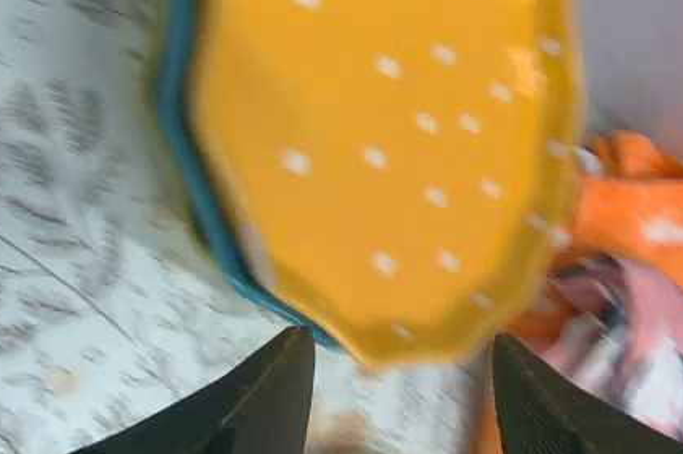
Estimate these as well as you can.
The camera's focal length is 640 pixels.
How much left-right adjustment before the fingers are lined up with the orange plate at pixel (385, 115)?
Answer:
left: 0.006 meters
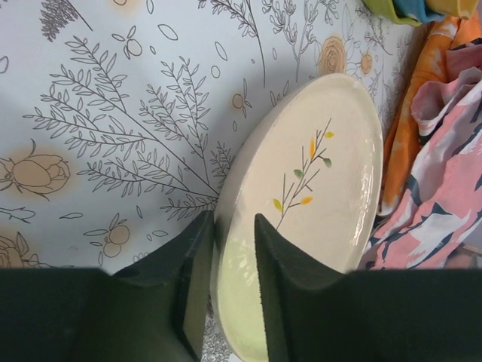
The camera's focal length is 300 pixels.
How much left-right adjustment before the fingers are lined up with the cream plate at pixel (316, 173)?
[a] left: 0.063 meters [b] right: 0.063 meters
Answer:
b
